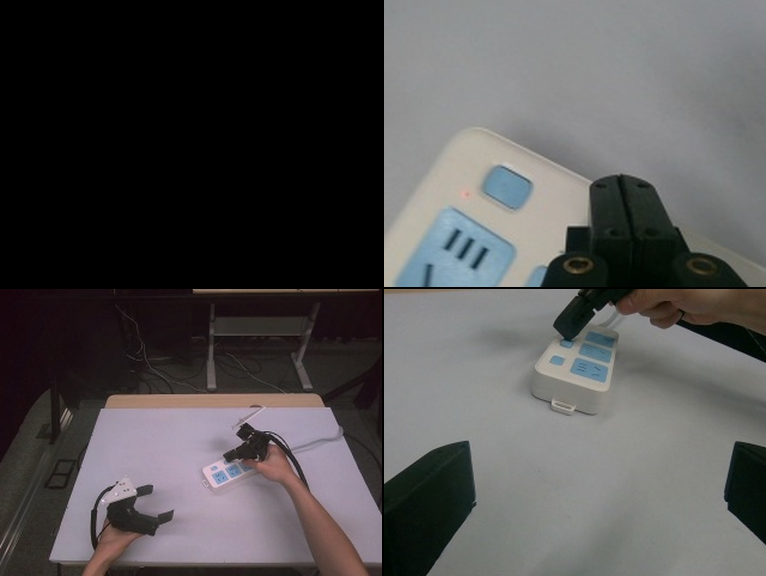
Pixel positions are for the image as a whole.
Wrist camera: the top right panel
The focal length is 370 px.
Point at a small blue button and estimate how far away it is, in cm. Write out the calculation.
Pixel: (506, 186)
Edges: (498, 200), (516, 173)
Span in the image = sqrt((516 - 498)**2 + (200 - 173)**2) = 32 px
True span ~ 1.1 cm
Distance = focal length * true span / span in the image = 370 * 1.1 / 32 = 12.7 cm
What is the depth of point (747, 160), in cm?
13.6
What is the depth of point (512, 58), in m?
0.182
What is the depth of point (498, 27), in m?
0.191
